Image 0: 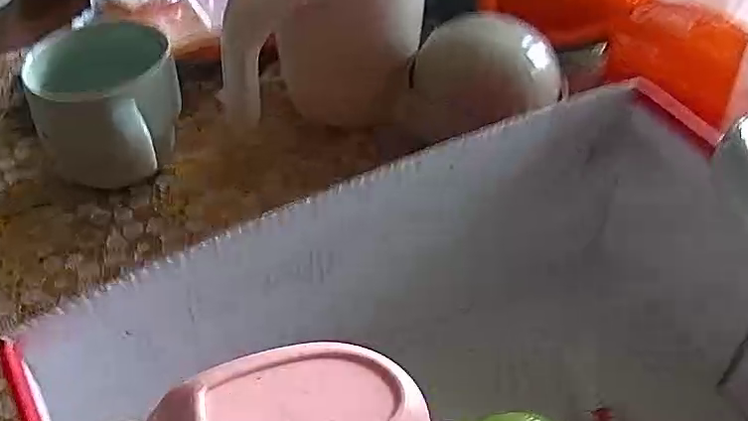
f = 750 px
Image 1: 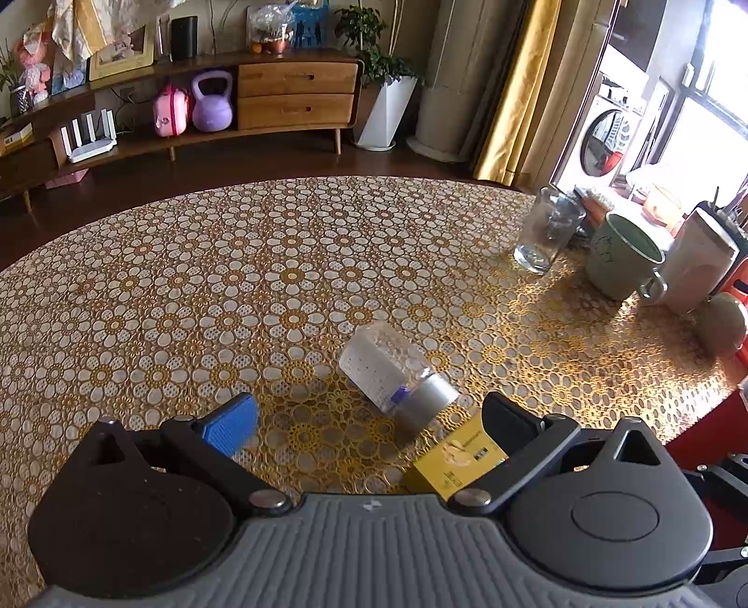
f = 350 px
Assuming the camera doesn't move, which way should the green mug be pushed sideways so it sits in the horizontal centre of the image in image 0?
right

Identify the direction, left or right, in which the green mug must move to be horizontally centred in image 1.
left

